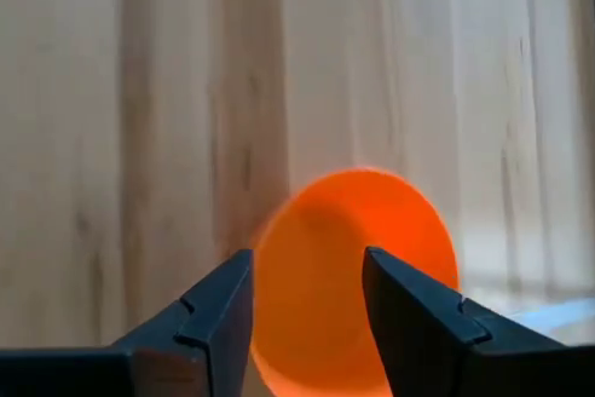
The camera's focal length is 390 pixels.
Q1. left/right + up/down from the gripper axis to the bowl at (352, 280)
A rough figure will do.
A1. Right 1 inch, down 3 inches

Q2. What forward distance along the gripper's pointing direction separates the fingertips from the bowl at (352, 280)? A rough figure will do.
A2. 4 inches

